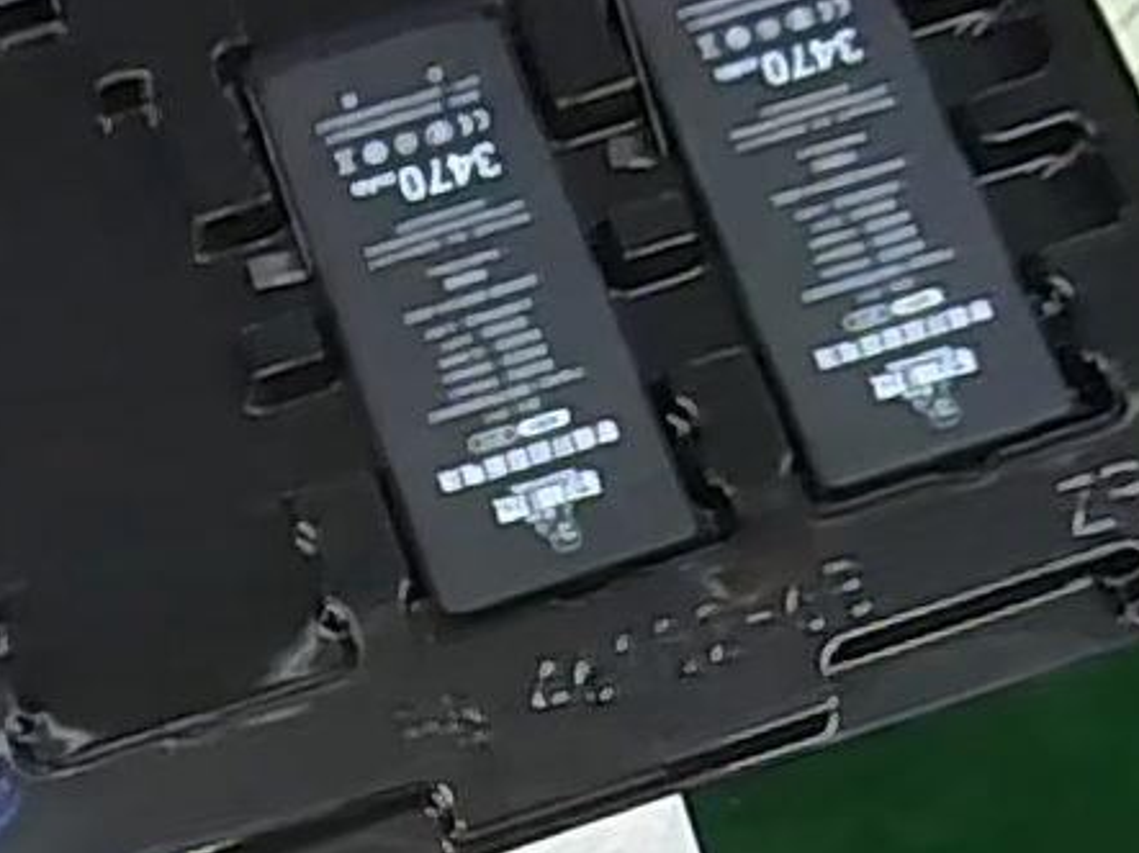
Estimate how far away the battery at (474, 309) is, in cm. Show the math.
Endpoints: (370, 34), (571, 588)
Physical span ~ 9.4 cm
Span in pixels = sqrt((571 - 370)**2 + (588 - 34)**2) = 589 px
Focal length ~ 1640 px
Depth = focal length * physical span / span in pixels = 1640 * 9.4 / 589 = 26.2 cm
